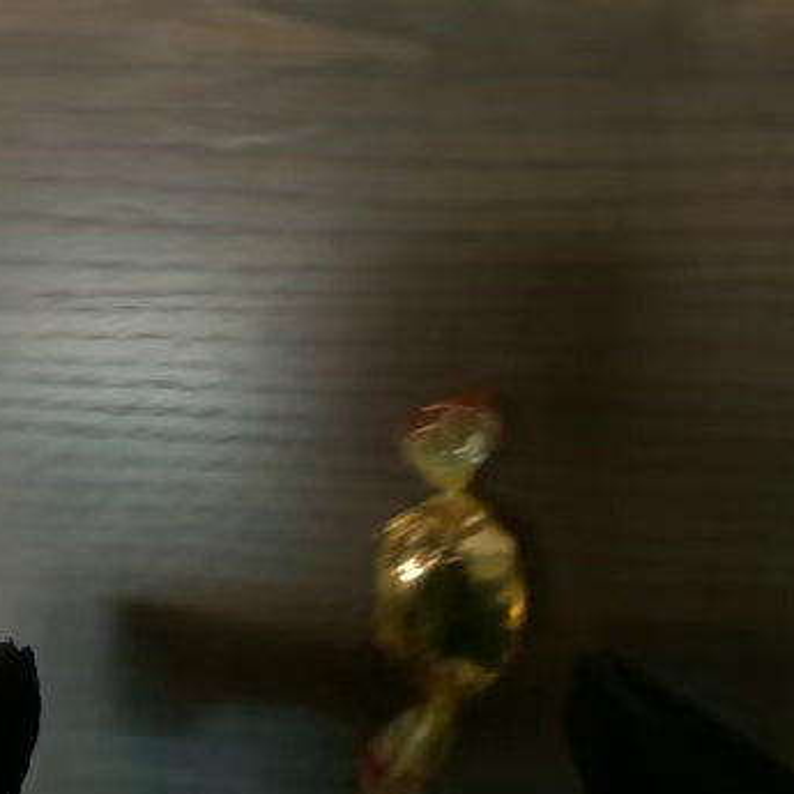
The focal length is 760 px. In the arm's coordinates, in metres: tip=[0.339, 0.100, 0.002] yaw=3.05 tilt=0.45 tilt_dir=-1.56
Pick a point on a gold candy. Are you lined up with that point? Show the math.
Gold candy: at (447, 585)
Going straight down, the gripper lands at: (318, 617)
Error right in the image ~ 0.018 m
Error up in the image ~ 0.007 m
Image right, in the arm's axes = (cos(yaw), sin(yaw)) = (cos(3.05), sin(3.05)) = (-0.996, 0.091)
Image up, in the arm's axes = (-sin(yaw), cos(yaw)) = (-0.091, -0.996)
Move = error right * image right + error up * image up = 0.018 * (-0.996, 0.091) + 0.007 * (-0.091, -0.996) = (-0.019, -0.005) m
Target = tip + move = (0.339, 0.100) + (-0.019, -0.005) = (0.320, 0.095) m
Distance to move = sqrt((-0.019)**2 + (-0.005)**2) = 0.01965 m
Lined up (within 0.02 m)? 0.01965 < 0.02, so yes
